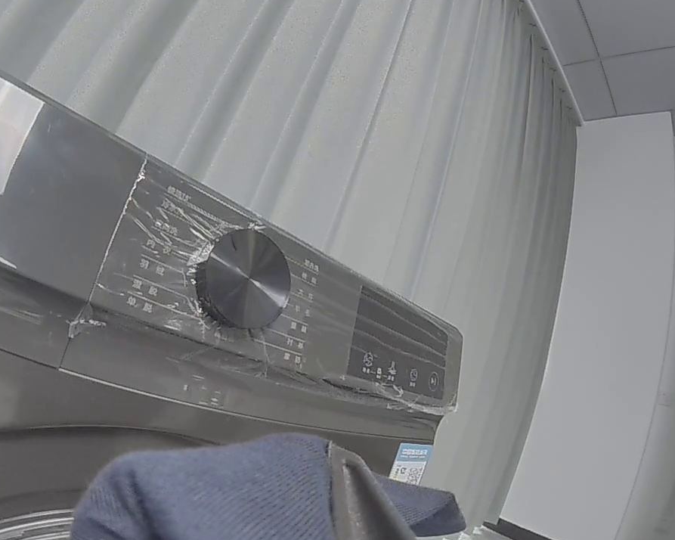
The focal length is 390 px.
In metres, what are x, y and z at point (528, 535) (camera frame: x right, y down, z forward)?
(1.129, 1.548, 1.939)

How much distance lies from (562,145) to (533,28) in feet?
2.60

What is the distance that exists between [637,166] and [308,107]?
2593mm

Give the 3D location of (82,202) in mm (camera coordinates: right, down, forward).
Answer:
(-128, -33, 171)

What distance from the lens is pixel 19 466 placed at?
0.534 ft

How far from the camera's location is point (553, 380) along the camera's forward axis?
220.8 centimetres

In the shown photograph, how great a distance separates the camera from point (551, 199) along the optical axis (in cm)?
217.0

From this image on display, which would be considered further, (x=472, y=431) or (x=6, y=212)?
(x=472, y=431)

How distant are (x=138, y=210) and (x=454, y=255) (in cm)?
129.8

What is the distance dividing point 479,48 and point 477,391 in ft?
4.87

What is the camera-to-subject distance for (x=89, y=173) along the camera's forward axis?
17.5cm

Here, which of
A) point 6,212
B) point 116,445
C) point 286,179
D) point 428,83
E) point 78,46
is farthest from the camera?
point 428,83

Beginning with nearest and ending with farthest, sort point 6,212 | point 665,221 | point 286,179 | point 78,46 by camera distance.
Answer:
point 6,212 → point 78,46 → point 286,179 → point 665,221

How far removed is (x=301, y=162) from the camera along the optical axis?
3.019 feet

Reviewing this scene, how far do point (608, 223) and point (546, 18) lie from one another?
137.4 cm

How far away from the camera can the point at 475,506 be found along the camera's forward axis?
5.999ft

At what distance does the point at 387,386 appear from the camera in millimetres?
331

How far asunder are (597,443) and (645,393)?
393mm

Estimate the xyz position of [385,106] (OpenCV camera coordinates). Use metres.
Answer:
(0.149, -0.486, 1.109)

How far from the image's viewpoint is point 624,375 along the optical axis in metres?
1.98

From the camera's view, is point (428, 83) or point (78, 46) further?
point (428, 83)

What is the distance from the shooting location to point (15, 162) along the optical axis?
0.481 ft

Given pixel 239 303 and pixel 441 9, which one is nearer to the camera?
pixel 239 303
